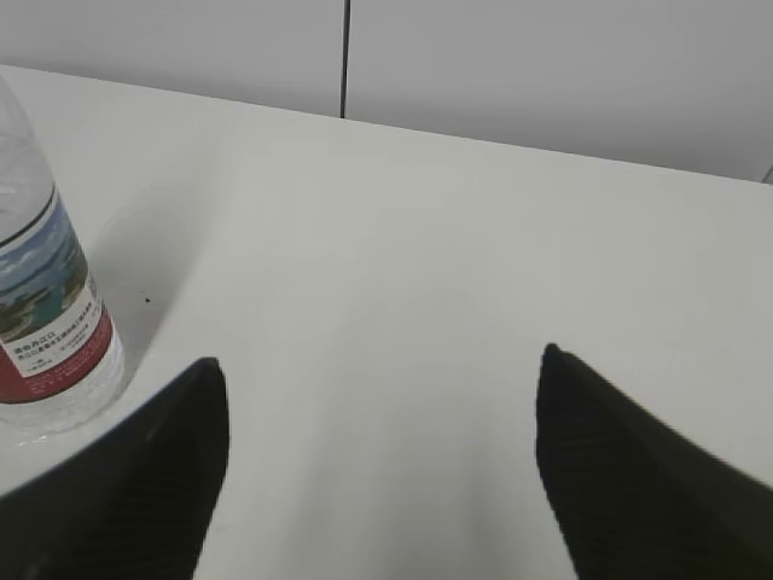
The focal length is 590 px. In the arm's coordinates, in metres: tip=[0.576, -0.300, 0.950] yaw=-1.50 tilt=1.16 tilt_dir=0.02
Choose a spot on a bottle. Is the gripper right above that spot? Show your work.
Bottle: at (47, 328)
Spot straight below the gripper: below the picture
Gap right in the picture ~ -0.116 m
Gap up in the picture ~ 0.075 m
Picture right, in the arm's axes = (cos(yaw), sin(yaw)) = (cos(-1.50), sin(-1.50)) = (0.071, -0.997)
Picture up, in the arm's axes = (-sin(yaw), cos(yaw)) = (0.997, 0.071)
Move = gap right * picture right + gap up * picture up = -0.116 * (0.071, -0.997) + 0.075 * (0.997, 0.071) = (0.067, 0.121) m
New position = tip + move = (0.576, -0.300) + (0.067, 0.121) = (0.643, -0.179) m
Length of the move = sqrt(0.067**2 + 0.121**2) = 0.138 m
Lined up (within 0.02 m)? 0.138 >= 0.02, so no
